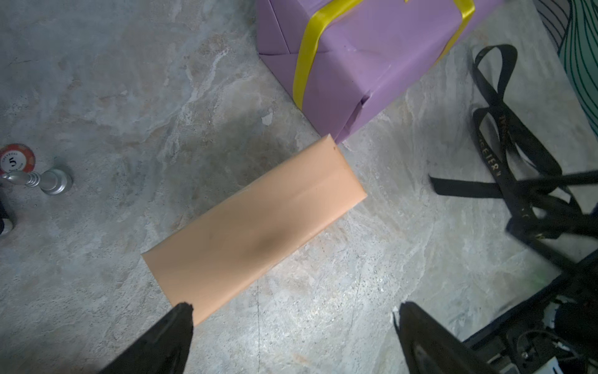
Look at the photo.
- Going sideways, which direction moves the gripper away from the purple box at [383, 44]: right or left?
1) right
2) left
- 2
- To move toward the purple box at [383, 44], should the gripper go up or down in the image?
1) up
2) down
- 1
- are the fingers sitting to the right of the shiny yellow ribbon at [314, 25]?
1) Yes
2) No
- 2
